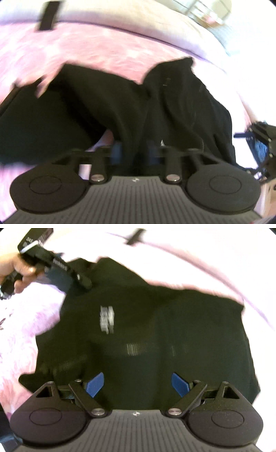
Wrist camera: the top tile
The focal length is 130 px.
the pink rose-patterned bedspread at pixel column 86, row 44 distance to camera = 11.3 in
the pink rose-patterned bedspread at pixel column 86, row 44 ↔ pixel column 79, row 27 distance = 4.2 in
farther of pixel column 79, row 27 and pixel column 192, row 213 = pixel column 79, row 27
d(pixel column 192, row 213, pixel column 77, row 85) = 6.9 in
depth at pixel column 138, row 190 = 2.1 in
